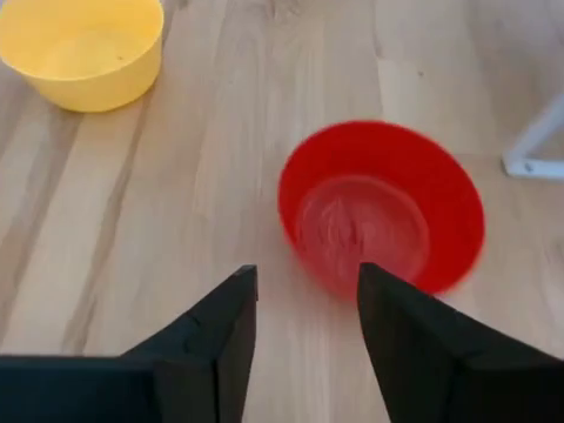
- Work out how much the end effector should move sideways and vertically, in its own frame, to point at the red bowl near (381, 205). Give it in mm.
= right 67 / down 32
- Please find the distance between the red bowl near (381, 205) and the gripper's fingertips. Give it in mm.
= 169
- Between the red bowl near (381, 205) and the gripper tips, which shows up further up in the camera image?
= the red bowl near (381, 205)
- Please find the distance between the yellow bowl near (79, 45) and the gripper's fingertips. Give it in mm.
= 319
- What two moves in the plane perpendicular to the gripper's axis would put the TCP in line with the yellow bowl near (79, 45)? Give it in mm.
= left 172 / up 76
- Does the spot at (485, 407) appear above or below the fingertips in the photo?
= below
